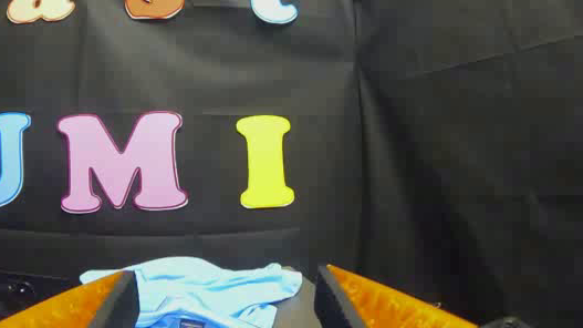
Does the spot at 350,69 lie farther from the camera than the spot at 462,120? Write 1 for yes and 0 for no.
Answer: 1
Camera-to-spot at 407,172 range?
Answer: 40.8 in
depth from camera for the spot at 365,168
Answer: 46.6 in
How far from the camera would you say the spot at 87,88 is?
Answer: 35.8 in
